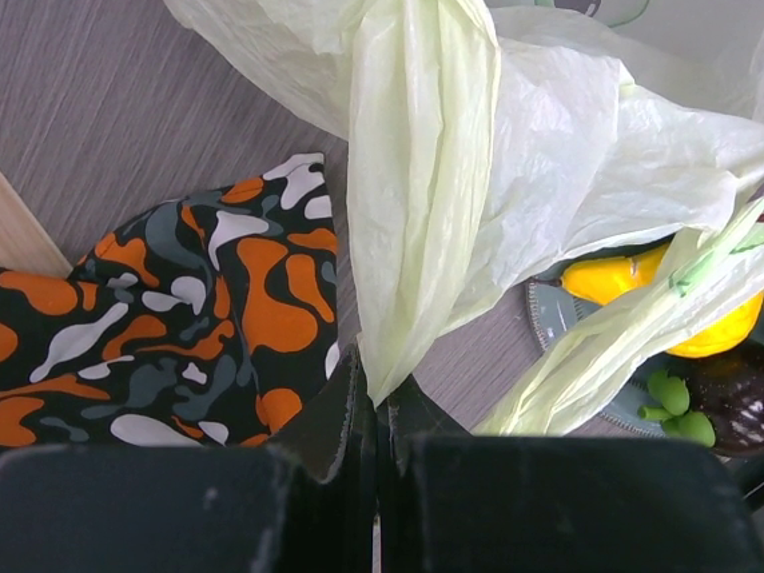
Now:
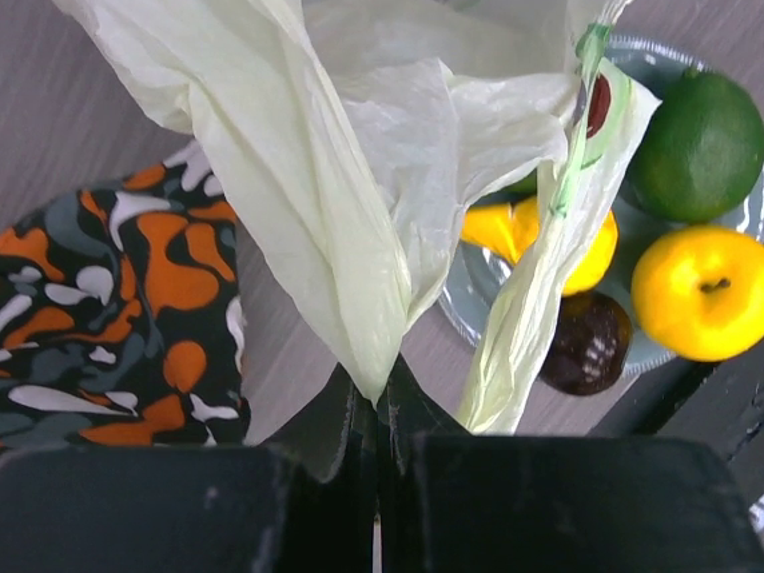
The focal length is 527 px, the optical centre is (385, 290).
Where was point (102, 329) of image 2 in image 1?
[193, 342]
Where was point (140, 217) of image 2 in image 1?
[240, 241]
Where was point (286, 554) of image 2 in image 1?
on the gripper
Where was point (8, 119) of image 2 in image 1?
[114, 124]
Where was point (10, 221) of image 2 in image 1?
[111, 224]
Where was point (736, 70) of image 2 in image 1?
out of view
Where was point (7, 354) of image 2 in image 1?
[106, 369]
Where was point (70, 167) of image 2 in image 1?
[170, 174]
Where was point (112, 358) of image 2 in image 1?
[204, 378]
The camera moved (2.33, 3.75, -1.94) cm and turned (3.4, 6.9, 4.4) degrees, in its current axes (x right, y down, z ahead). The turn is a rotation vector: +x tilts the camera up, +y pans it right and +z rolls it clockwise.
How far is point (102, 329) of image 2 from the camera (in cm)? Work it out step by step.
Same point in image 1: (193, 342)
Lens distortion: small
Corrected for the turn = (193, 342) rotated by (-3.4, -6.9, -4.4) degrees = (122, 396)
Shift in y = 396 - 329 = 67 px
Pixels from centre = 396 - 290 = 106 px
Depth = (focal length * move down - pixels from centre * move ahead) / shift = (527 * 3.75 - 106 * (-1.94)) / 67 = (1976.25 - (-205.64)) / 67 = 2181.89 / 67 = 32.6 cm
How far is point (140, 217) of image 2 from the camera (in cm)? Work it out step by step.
Same point in image 1: (240, 241)
Lens distortion: small
Corrected for the turn = (240, 241) rotated by (-3.4, -6.9, -4.4) degrees = (167, 285)
Shift in y = 285 - 217 = 68 px
Pixels from centre = 285 - 290 = -5 px
Depth = (focal length * move down - pixels from centre * move ahead) / shift = (527 * 3.75 - (-5) * (-1.94)) / 68 = (1976.25 - 9.7) / 68 = 1966.55 / 68 = 28.9 cm
